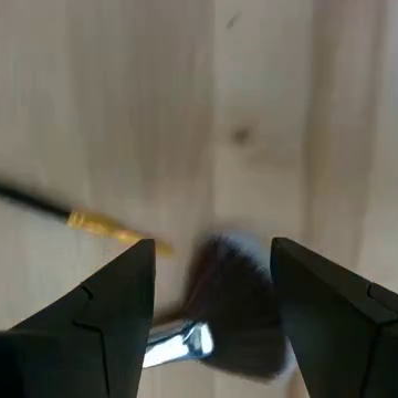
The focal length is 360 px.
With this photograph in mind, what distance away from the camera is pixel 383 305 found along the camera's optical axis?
2.69 inches

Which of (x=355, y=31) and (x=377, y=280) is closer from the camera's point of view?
(x=355, y=31)

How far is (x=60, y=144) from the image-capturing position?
0.385 ft

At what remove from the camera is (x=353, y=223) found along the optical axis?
0.462ft

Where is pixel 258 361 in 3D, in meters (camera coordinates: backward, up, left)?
(-0.145, -0.065, -0.024)

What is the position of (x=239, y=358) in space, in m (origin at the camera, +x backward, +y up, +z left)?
(-0.144, -0.064, -0.016)

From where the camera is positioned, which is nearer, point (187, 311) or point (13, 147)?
point (13, 147)

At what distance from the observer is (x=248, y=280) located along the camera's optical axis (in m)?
0.14

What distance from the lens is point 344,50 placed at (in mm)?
117

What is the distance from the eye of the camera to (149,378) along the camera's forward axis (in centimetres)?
15.8

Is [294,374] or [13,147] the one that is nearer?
[13,147]

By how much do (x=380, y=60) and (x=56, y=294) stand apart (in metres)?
0.14

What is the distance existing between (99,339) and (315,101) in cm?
10.1

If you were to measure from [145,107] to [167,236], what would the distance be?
0.05 meters

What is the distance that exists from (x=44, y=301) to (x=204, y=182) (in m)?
0.08

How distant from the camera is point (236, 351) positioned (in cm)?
14.3

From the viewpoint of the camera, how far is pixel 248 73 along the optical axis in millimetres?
116
